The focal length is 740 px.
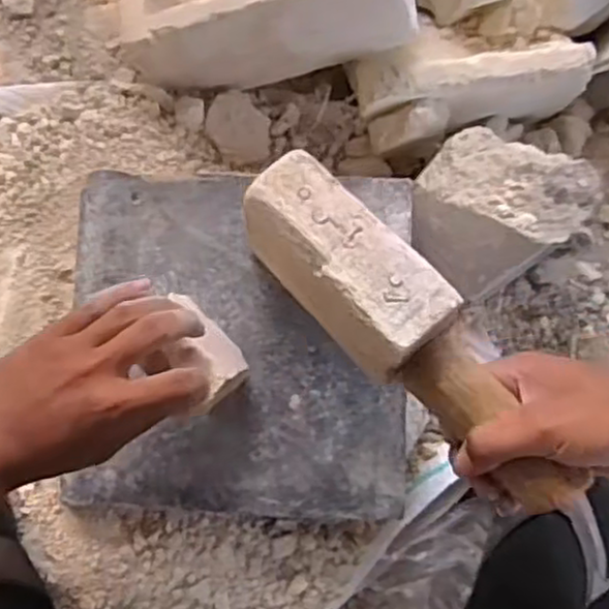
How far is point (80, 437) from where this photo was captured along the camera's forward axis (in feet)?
1.251

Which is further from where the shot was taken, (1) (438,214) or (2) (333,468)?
(1) (438,214)

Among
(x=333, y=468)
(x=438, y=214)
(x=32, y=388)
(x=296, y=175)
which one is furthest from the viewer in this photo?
(x=438, y=214)

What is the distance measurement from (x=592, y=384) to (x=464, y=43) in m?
0.327

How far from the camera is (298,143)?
615 mm

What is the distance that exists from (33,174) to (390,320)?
0.989ft

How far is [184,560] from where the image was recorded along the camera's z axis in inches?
20.92

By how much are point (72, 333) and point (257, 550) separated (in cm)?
24.7

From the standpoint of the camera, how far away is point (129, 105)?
584mm

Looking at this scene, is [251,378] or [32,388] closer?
[32,388]

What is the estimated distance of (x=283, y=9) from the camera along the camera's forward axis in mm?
518

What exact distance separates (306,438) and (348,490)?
46mm

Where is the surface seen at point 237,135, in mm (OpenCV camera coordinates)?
(-56, -135, 596)

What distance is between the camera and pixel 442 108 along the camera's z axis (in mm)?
592

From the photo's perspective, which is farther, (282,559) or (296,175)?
(282,559)

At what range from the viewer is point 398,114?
57.9 cm

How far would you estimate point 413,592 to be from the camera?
1.937 feet

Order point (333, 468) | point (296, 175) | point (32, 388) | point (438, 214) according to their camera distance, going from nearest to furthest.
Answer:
point (32, 388)
point (296, 175)
point (333, 468)
point (438, 214)

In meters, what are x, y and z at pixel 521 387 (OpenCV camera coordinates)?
(0.122, 0.048, 0.447)

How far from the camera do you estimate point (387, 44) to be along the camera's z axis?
1.852 ft

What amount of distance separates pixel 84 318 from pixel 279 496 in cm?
20.0

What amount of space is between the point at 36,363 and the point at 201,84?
11.94 inches

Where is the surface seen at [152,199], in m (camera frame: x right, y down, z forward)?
(-0.114, -0.078, 0.544)
